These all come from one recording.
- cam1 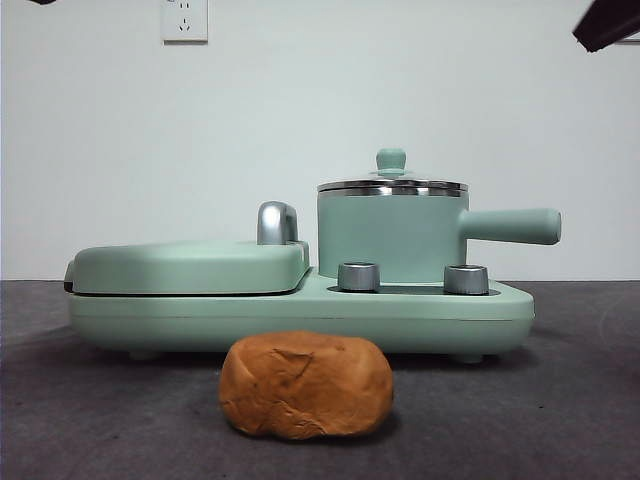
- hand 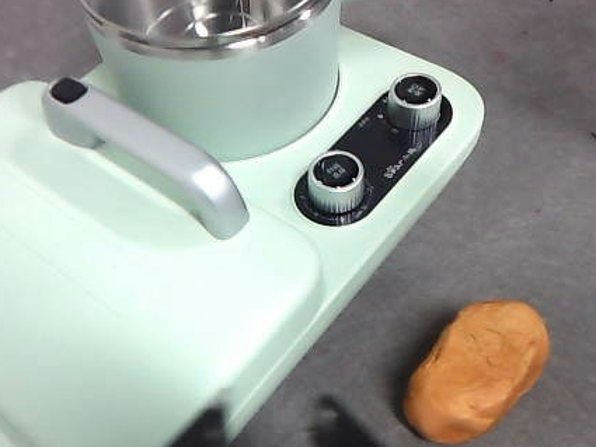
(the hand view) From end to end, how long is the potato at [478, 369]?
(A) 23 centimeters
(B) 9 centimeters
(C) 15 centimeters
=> B
